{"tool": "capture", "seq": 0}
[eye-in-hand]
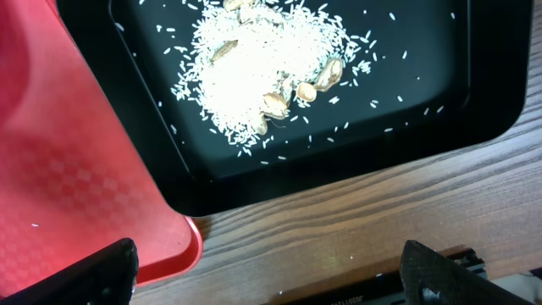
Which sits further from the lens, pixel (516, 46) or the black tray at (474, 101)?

black tray at (474, 101)

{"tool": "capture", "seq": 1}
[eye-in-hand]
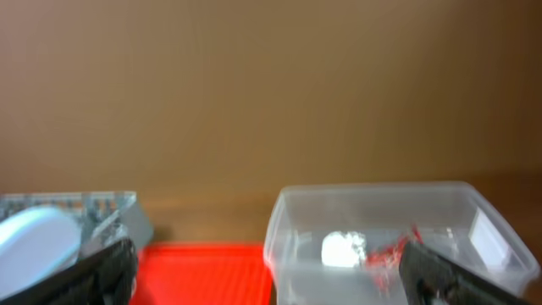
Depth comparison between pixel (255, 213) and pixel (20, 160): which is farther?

pixel (20, 160)

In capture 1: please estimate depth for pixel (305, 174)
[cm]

67.9

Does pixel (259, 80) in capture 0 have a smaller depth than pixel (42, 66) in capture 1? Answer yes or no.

Yes.

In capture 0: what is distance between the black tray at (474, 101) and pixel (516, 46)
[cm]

5.3

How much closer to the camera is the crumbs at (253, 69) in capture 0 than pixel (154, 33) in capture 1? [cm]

37.8

